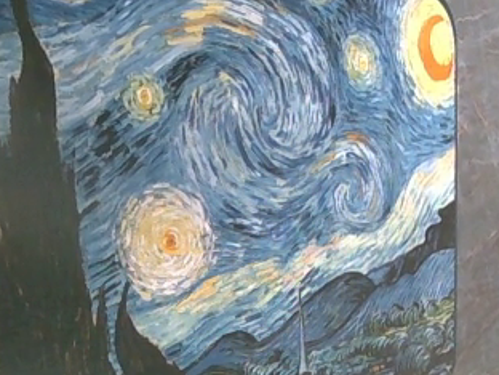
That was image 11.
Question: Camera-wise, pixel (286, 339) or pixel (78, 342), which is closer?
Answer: Pixel (78, 342) is closest.

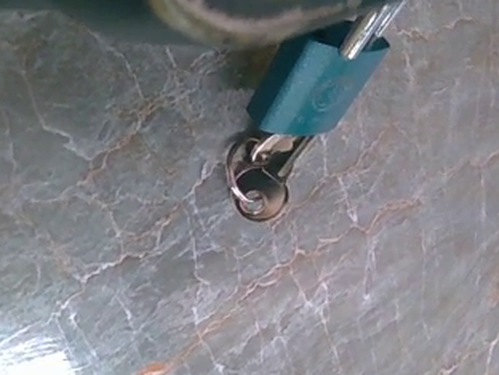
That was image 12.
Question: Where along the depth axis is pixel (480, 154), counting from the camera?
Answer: Roughly 24.3 centimeters.

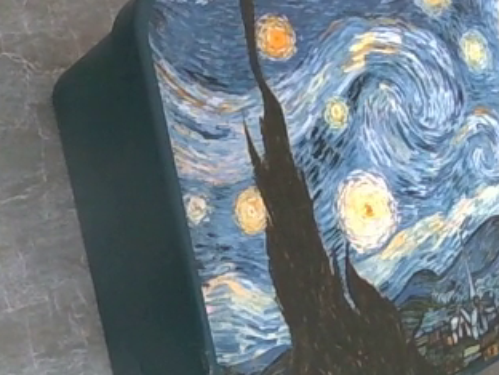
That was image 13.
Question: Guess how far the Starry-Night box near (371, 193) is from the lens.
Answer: The Starry-Night box near (371, 193) sits about 18.4 centimeters away.

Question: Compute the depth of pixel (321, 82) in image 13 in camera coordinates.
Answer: 17.8 centimeters.

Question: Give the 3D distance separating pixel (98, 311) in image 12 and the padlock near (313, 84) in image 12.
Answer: roughly 6.6 centimeters

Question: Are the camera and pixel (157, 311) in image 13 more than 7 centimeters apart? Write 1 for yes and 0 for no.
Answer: 1

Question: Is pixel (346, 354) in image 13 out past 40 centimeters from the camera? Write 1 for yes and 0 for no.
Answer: 0

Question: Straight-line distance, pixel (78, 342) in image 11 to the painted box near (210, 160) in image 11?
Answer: My estimate is 4.7 centimeters.

